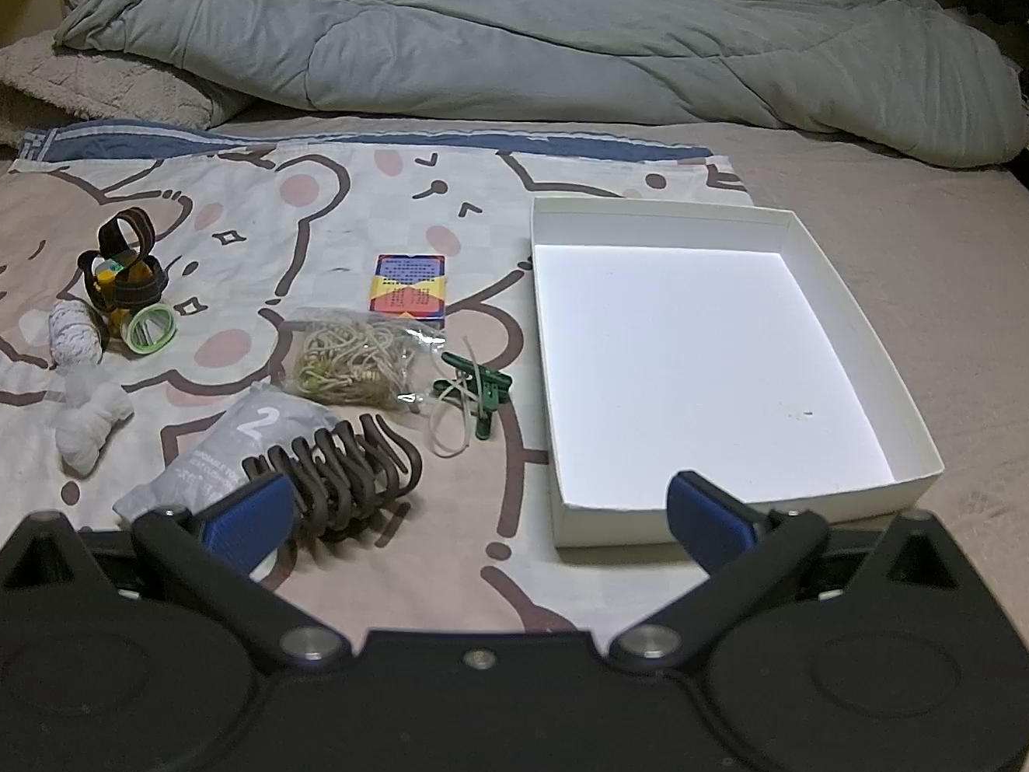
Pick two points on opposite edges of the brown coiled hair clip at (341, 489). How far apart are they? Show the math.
Real span ≈ 6.7 cm
Opposite edges: (318, 429), (358, 534)
Span in the image = sqrt((358 - 318)^2 + (534 - 429)^2) = 112 px
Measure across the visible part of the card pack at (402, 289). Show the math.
Real span ≈ 6.1 cm
Opposite edges: (371, 289), (445, 289)
Span in the image = 445 - 371 = 74 px
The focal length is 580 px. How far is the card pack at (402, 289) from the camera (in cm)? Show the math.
Distance = focal length * real span / span in the image = 580 * 6.1 / 74 = 47.8 cm
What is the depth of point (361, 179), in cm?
58.7
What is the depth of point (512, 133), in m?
0.71
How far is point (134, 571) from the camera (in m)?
0.07
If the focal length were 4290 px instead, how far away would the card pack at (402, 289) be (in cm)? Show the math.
Distance = focal length * real span / span in the image = 4290 * 6.1 / 74 = 353.6 cm
